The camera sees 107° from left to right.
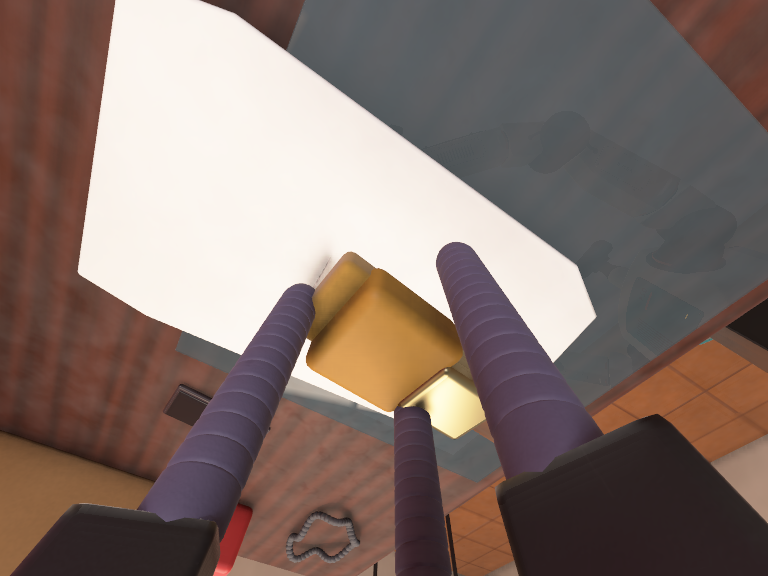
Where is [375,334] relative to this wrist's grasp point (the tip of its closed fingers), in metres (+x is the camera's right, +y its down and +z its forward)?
(-0.005, 0.007, -0.029)

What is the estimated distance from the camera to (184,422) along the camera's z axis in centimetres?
44.3

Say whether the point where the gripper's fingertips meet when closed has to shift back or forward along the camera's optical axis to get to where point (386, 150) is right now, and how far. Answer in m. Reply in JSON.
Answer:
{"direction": "forward", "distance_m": 0.098}

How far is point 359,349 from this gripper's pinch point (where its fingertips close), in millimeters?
31

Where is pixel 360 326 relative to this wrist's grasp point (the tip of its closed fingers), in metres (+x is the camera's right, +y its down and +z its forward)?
(-0.011, 0.004, -0.031)

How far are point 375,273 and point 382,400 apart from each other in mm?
58

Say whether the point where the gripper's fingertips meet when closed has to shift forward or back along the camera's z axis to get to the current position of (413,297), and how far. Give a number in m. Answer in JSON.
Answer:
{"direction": "back", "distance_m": 0.020}

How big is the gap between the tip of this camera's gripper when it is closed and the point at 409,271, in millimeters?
156

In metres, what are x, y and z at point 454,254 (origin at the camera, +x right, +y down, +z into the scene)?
(0.026, -0.012, 0.106)

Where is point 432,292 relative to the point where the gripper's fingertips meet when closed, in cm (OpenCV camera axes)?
(5.0, -0.6, 16.4)

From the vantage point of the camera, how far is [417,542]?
3.36 inches

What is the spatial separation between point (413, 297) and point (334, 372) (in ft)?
0.152

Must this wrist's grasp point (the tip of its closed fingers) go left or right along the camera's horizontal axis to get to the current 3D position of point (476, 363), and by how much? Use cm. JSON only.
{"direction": "right", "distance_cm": 1.8}

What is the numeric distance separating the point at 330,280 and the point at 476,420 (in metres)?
0.093

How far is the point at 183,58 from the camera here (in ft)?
0.680

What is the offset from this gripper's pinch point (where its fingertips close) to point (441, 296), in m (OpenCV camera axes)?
(0.060, -0.002, 0.167)

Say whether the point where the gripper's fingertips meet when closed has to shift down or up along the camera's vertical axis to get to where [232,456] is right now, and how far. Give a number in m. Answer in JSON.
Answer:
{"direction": "down", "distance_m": 0.026}

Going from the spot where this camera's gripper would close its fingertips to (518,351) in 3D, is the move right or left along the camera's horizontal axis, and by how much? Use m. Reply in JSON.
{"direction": "right", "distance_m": 0.025}

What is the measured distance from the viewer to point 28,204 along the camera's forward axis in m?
0.303

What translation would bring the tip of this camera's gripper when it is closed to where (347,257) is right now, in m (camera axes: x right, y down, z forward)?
(-0.017, -0.023, -0.024)
